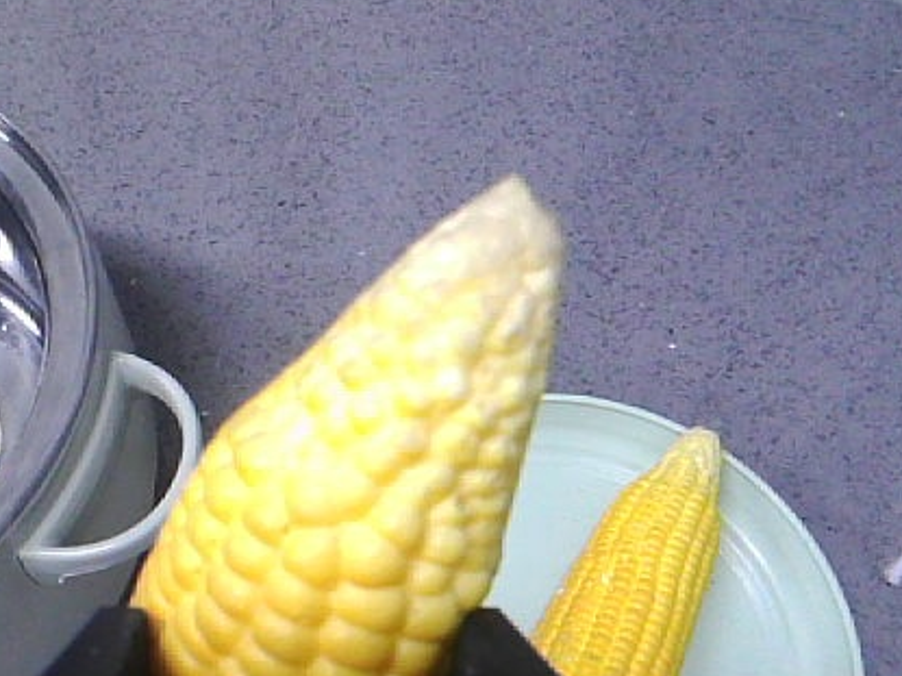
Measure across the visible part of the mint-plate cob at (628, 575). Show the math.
Physical size ≈ 4.4 cm
Opposite edges: (578, 558), (703, 601)
Size in the image = √((703 − 578)² + (601 − 558)²) = 132 px
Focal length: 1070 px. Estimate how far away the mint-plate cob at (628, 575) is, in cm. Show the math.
Depth = focal length × physical size / size in the image = 1070 × 4.4 / 132 = 35.7 cm
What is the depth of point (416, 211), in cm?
51.4
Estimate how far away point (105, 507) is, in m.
0.349
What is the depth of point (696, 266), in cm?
49.1
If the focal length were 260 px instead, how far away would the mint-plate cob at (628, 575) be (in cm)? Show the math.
Depth = focal length × physical size / size in the image = 260 × 4.4 / 132 = 8.7 cm
